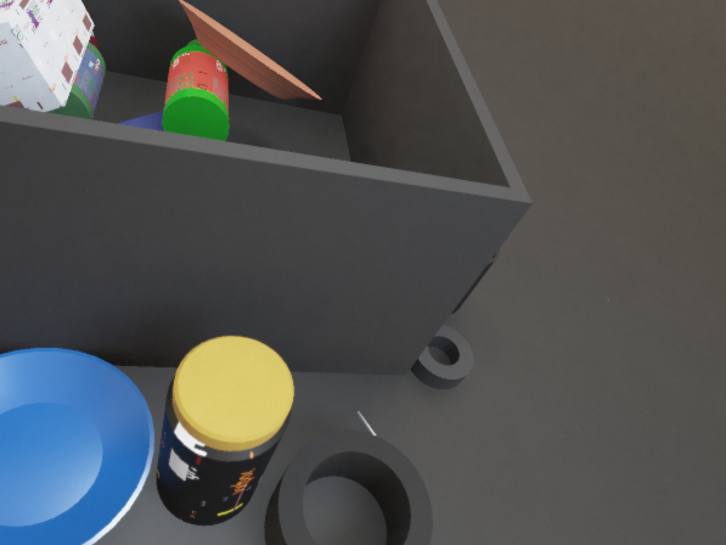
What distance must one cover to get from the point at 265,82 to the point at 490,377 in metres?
0.35

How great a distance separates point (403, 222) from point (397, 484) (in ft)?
0.62

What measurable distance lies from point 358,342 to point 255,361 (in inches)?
6.03

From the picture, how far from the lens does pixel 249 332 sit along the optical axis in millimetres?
426

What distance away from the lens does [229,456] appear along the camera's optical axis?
0.972 ft

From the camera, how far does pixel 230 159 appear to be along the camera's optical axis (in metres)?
0.30

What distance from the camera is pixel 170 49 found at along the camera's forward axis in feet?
2.12

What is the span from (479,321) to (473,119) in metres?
0.24

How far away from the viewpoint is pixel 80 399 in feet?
1.32

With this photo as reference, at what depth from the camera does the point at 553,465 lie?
50.5 cm

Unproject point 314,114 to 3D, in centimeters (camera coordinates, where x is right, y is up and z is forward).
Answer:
(-6.3, 20.4, 73.0)

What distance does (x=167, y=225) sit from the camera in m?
0.33

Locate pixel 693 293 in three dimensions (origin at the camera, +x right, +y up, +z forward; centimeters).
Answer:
(43.7, -2.8, 75.0)

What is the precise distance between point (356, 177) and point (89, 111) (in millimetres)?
266

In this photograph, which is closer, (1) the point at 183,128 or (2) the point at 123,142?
(2) the point at 123,142

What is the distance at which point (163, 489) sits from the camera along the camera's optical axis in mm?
362

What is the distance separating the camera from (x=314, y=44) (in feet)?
2.19

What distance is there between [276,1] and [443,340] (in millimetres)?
409

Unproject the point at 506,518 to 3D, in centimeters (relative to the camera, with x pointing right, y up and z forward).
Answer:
(11.6, -20.0, 45.7)
